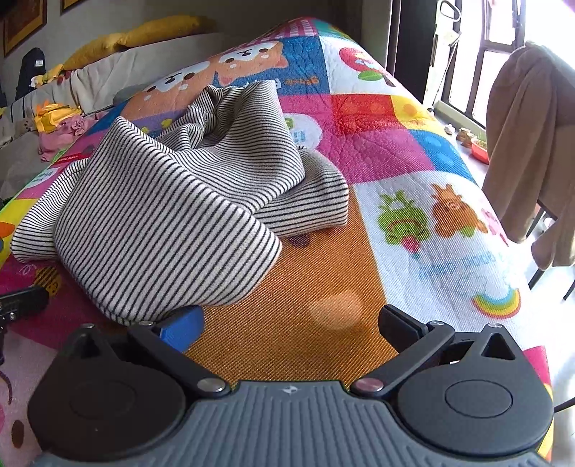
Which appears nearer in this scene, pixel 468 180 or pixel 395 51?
pixel 468 180

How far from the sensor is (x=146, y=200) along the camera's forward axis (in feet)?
0.407

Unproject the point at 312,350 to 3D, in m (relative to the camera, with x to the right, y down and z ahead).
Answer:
(0.013, 0.060, 0.143)

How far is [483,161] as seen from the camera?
1.884 meters

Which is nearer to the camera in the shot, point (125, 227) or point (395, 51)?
point (125, 227)

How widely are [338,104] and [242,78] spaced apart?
0.548 ft

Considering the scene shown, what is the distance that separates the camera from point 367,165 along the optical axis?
28.4 cm

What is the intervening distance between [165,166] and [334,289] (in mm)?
126

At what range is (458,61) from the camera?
2228mm

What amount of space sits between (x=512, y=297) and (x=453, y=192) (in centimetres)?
12.2

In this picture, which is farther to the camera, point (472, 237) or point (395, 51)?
point (395, 51)

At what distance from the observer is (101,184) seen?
128 mm

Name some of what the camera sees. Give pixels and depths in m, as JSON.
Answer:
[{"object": "grey cushion", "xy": [119, 68], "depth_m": 0.904}, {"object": "patchwork quilt", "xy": [377, 119], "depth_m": 0.352}]

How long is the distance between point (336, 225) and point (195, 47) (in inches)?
45.47

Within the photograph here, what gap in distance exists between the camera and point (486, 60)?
178.6 centimetres

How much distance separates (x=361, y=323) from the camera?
0.510 ft

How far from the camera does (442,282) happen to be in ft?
0.572

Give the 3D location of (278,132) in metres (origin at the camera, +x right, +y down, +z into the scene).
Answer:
(-0.011, -0.100, 0.228)
